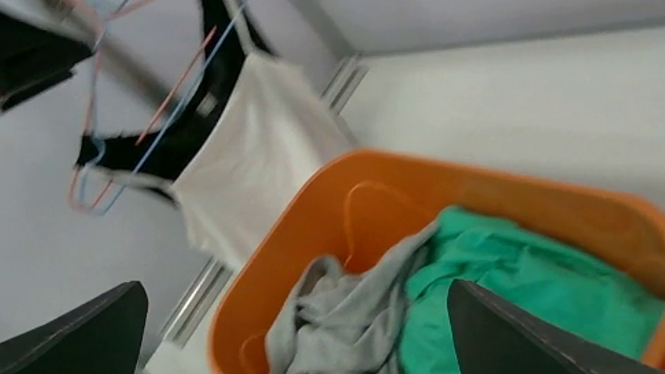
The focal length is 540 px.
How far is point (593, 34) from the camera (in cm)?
67.3
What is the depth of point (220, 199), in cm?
68.9
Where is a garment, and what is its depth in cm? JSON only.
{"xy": [331, 341], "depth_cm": 47.7}
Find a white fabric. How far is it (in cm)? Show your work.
Location: (276, 133)
Edge pixels: (211, 252), (309, 84)
Size in the image = √((309 - 211)² + (252 - 84)²) = 194 px
Actual size ≈ 26.2 cm
Distance from the camera = focal length × actual size / size in the image = 540 × 26.2 / 194 = 72.9 cm
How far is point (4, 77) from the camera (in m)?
0.41
